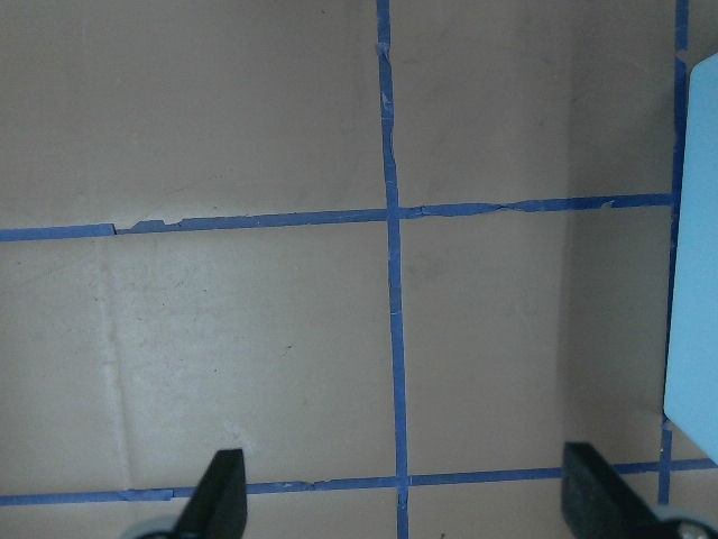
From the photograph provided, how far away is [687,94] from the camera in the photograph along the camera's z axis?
42.0cm

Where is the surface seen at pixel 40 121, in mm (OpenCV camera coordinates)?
(-259, -119, 419)

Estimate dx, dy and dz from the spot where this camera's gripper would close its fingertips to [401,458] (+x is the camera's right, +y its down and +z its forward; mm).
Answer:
(24, 112, 307)

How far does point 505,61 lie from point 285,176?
199 millimetres

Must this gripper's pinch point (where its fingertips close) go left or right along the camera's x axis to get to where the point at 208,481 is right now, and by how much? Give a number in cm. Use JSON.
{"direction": "left", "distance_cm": 4.9}

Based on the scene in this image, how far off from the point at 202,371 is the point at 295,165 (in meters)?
0.194

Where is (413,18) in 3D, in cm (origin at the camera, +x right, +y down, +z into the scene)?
(4.1, -19.7, 41.0)

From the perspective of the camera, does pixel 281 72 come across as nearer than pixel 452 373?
Yes

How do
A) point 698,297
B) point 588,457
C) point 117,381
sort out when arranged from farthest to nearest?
point 117,381 → point 698,297 → point 588,457

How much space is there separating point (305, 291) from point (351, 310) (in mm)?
42

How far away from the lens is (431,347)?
452 mm

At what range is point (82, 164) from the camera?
42.5 centimetres

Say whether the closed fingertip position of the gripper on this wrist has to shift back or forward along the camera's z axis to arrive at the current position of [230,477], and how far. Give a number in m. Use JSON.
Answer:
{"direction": "back", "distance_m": 0.030}

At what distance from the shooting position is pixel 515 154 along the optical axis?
42.7cm

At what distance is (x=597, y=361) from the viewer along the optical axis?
45.5cm

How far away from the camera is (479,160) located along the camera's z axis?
42.7 centimetres

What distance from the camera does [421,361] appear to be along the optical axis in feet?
1.487

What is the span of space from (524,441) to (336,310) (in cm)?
20.6

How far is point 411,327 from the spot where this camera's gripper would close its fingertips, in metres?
0.290

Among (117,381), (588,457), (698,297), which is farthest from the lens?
(117,381)

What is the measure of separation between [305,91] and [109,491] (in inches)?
15.44

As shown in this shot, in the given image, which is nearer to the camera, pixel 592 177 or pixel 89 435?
pixel 592 177

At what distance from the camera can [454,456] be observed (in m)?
0.467

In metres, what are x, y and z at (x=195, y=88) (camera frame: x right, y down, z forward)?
(-0.132, -0.145, 0.416)

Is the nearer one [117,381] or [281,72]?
[281,72]

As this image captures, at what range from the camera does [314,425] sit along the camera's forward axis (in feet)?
1.515

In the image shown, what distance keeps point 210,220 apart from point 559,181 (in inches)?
11.42
